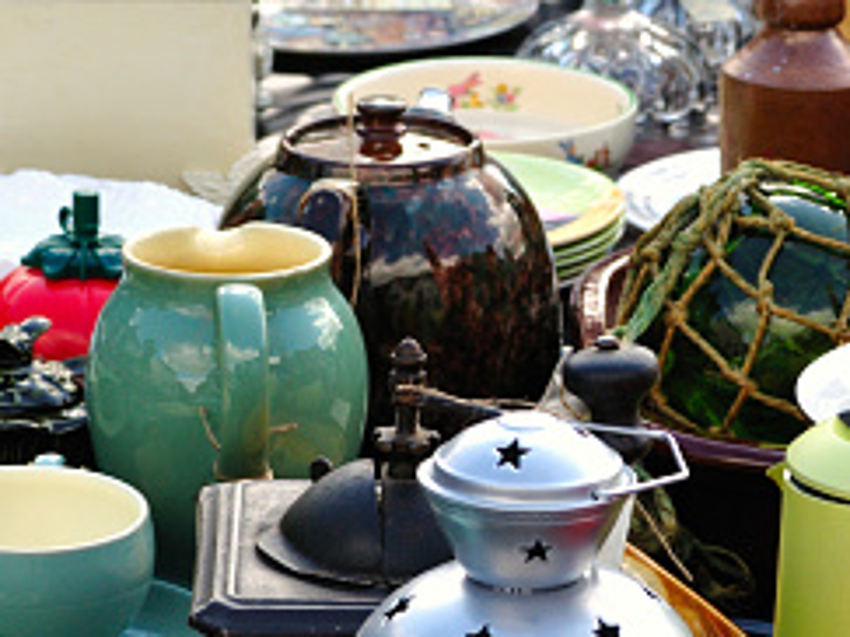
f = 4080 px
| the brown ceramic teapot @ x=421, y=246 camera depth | 5.6 feet |
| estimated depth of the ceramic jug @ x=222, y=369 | 5.2 feet |
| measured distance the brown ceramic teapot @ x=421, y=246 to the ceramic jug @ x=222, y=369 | 0.5 feet |
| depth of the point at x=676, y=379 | 5.4 feet |
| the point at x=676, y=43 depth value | 7.7 feet |
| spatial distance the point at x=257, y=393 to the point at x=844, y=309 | 0.8 feet |
